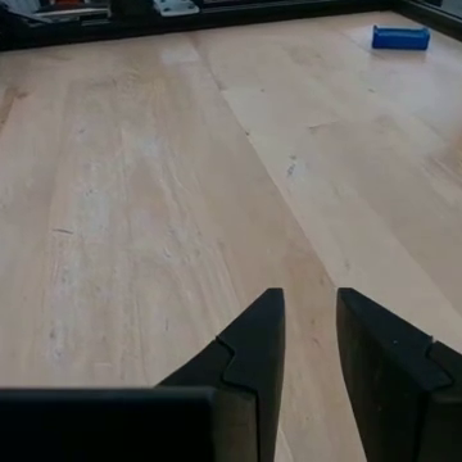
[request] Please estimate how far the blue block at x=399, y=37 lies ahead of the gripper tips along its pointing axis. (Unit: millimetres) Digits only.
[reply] 414
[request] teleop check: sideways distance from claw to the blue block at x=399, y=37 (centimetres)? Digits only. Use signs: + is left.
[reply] -13.2
